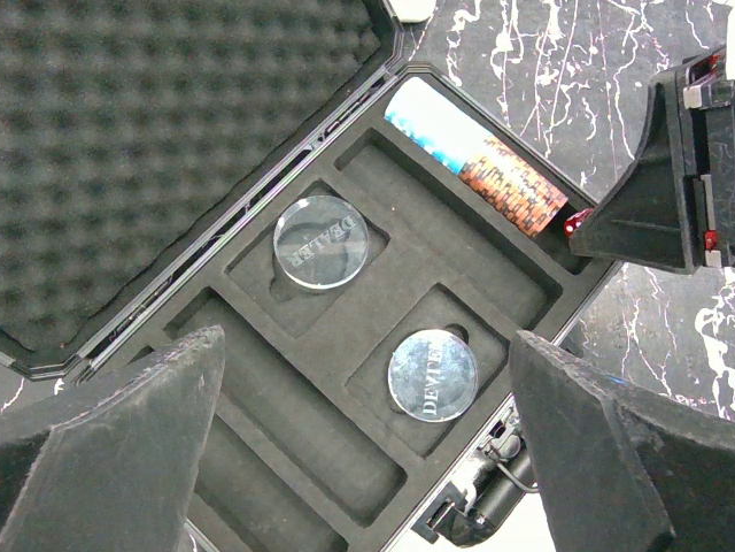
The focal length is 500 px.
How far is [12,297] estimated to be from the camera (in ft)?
0.94

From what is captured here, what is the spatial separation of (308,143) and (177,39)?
3.98 inches

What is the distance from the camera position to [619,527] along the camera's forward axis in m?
0.08

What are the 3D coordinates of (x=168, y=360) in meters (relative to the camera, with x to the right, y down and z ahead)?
(-0.045, 0.019, 0.112)

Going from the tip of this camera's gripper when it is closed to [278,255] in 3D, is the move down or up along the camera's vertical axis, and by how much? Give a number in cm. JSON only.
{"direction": "up", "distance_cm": 3.2}

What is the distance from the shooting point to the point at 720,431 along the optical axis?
0.07 meters

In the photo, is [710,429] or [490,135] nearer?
[710,429]

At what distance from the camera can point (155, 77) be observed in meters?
0.29

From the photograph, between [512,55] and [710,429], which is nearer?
[710,429]

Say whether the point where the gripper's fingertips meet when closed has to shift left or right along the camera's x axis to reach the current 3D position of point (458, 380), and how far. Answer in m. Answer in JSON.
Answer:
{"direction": "right", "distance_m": 0.059}

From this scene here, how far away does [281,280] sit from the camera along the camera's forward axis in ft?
1.09

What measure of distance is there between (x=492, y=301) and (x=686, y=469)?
281 millimetres

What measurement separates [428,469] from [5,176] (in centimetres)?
28.9

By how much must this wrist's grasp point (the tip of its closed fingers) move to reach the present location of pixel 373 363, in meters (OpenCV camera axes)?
(0.005, 0.036, 0.165)

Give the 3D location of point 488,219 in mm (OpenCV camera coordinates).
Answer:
(82, -38, 334)

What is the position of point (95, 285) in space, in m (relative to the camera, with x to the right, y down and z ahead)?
(-0.169, 0.006, 0.309)

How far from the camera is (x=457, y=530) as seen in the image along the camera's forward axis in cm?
30.4

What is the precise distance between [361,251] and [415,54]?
0.20 metres

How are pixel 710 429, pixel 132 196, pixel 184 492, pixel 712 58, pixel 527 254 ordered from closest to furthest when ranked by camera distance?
pixel 710 429 < pixel 184 492 < pixel 712 58 < pixel 132 196 < pixel 527 254

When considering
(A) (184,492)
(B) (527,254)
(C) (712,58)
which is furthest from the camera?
(B) (527,254)

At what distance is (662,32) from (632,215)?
0.919 ft

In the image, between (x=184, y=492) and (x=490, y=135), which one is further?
(x=490, y=135)

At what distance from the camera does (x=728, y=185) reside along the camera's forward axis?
21.8cm

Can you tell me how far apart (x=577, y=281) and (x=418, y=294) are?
10.7cm

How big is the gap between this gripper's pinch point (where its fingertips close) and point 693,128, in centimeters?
18.5

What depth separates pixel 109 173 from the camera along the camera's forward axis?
296 mm

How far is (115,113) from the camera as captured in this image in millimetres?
287
